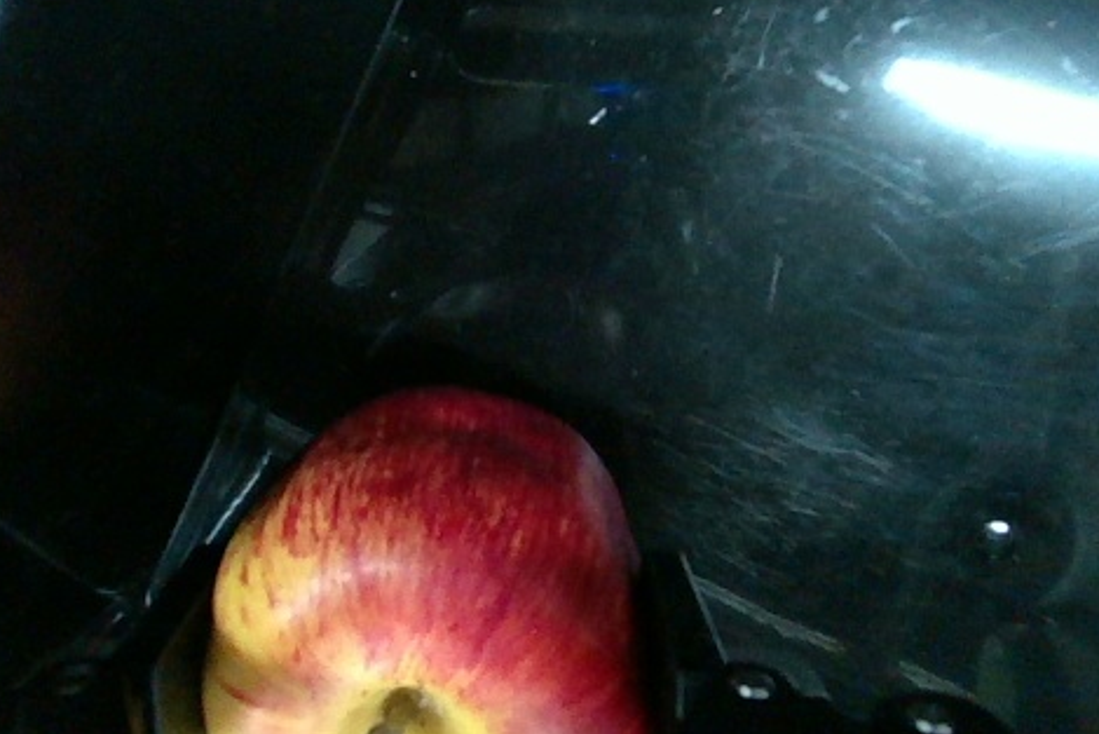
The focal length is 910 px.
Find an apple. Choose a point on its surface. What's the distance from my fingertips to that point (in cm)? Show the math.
Where the fingertips would meet: pixel (437, 621), depth ≈ 16.4 cm
Apple: pixel (422, 664), depth ≈ 12.2 cm
Forward = object depth - fingertip depth = 12.2 - 16.4 = -4.2 cm
Right of the fingertips ≈ 0.1 cm
Down from the fingertips ≈ -1.0 cm
Total distance = sqrt(forward^2 + right^2 + down^2) = sqrt((-4.2)^2 + 0.1^2 + (-1.0)^2) = 4.3 cm
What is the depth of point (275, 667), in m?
0.123
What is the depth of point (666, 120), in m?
0.165
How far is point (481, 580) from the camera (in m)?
0.124
